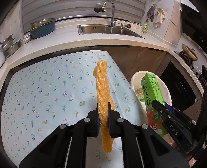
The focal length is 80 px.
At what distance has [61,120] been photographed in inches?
7.17

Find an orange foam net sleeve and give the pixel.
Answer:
(103, 90)

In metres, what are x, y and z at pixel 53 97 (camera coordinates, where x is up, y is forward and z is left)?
(-0.045, 0.222, 0.165)

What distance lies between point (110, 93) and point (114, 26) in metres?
0.85

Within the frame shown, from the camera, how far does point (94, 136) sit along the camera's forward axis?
6.7cm

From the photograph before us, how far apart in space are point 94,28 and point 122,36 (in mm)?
440

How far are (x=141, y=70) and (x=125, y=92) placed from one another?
65.3 centimetres

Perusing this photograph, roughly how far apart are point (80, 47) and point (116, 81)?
11.26 inches

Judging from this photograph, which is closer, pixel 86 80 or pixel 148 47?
pixel 86 80

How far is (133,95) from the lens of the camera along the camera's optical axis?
10.16 inches

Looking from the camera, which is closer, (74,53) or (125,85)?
(125,85)

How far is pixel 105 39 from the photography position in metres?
0.40

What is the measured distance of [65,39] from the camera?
0.37m

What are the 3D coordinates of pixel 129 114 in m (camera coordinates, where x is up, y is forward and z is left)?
(-0.091, 0.214, -0.077)

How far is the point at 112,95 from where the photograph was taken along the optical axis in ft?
0.82

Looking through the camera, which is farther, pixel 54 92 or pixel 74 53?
pixel 74 53

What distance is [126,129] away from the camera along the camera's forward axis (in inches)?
2.48

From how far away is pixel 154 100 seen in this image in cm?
15.1
